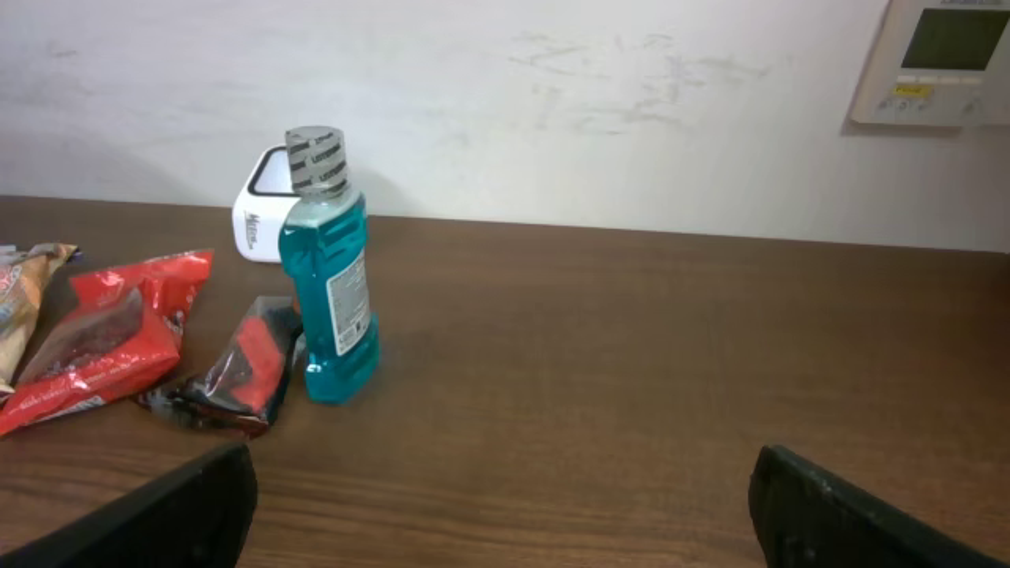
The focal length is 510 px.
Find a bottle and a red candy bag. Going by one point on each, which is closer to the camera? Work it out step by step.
Bottle: pixel (324, 231), depth ≈ 28.7 cm
Red candy bag: pixel (106, 354), depth ≈ 32.4 cm
Comparison: 28.7 < 32.4
Answer: bottle
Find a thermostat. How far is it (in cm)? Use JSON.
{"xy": [935, 84], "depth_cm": 51.8}
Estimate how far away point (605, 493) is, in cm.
29.3
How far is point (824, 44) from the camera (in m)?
0.513
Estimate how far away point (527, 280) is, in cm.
51.0
